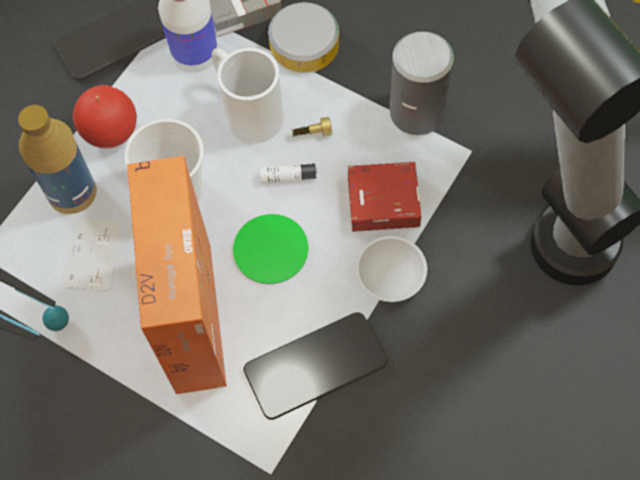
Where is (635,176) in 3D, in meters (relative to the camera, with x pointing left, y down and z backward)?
(-0.364, -0.073, -1.219)

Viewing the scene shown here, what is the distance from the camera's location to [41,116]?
108.0cm

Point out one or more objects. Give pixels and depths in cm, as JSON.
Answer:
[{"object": "can", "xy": [420, 83], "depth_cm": 114.3}]

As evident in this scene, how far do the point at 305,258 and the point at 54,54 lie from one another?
42.2 cm

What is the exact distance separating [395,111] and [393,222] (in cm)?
13.6

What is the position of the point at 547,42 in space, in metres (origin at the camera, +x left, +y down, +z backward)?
(-0.165, -0.143, -0.765)

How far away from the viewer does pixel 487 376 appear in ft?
3.688

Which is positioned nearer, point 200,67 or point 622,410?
point 622,410

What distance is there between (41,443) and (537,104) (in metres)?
0.686

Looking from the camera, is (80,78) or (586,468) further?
(80,78)

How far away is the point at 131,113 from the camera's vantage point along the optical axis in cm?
121.6

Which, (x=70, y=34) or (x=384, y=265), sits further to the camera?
(x=70, y=34)

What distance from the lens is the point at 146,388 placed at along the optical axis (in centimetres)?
112.9

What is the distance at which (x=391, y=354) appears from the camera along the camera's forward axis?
1.137 meters

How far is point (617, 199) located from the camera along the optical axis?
101.9cm

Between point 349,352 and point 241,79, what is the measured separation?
1.146 feet

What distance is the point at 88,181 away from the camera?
1.193m

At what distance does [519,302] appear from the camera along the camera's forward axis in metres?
1.158
